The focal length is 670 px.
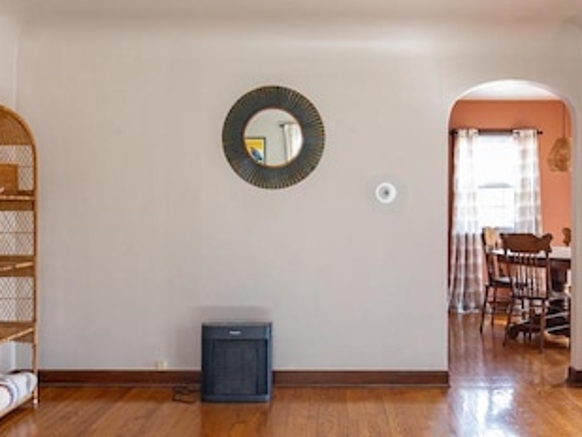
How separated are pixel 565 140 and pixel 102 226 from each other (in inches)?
182

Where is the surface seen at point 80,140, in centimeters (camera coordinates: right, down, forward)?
(-146, -55, 473)

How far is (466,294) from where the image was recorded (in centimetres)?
772

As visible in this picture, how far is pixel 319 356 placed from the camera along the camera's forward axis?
15.2ft

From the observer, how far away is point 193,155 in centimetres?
468

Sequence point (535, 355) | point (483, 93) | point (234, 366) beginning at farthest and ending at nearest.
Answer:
point (483, 93) → point (535, 355) → point (234, 366)

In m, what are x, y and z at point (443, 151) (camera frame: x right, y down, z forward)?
(1.07, -0.47, 4.57)

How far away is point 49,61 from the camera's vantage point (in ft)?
15.5

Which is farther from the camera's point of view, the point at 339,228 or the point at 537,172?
the point at 537,172

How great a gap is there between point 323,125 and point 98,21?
164 centimetres

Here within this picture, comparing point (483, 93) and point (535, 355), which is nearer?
point (535, 355)

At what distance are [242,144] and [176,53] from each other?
0.78 m

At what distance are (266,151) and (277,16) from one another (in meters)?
0.93

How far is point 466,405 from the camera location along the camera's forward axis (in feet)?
13.4

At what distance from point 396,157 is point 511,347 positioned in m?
2.31

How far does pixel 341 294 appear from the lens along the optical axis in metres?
4.64

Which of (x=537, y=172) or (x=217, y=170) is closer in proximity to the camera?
(x=217, y=170)

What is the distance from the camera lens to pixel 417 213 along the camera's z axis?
4605 millimetres

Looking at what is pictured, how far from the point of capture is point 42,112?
4.74 meters

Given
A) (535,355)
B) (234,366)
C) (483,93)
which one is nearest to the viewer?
(234,366)

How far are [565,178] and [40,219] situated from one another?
5839mm

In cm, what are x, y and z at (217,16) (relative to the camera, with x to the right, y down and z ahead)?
(-46, -129, 427)

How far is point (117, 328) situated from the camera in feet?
15.5
